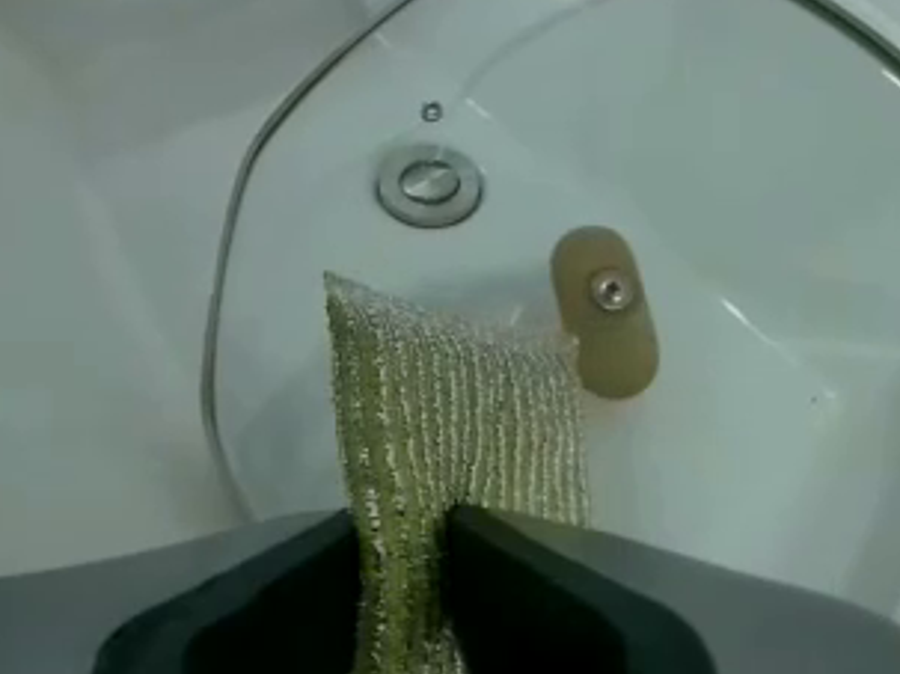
Prompt: I need the width of the drain at (423, 185). Report lengths in m.
Response: 0.064 m

Prompt: What's the distance from my viewpoint to the drain at (423, 185)? Report lengths in m.
Response: 0.262 m

